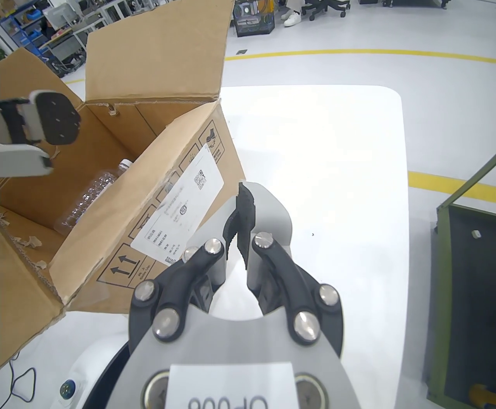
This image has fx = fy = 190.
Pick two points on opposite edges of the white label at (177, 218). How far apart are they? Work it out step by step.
Physical span ≈ 12.8 cm
Edge pixels: (150, 256), (217, 166)
Span in the image = sqrt((217 - 150)^2 + (256 - 166)^2) = 112 px
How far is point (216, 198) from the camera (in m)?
0.262
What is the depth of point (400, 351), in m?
0.175
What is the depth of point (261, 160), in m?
0.363
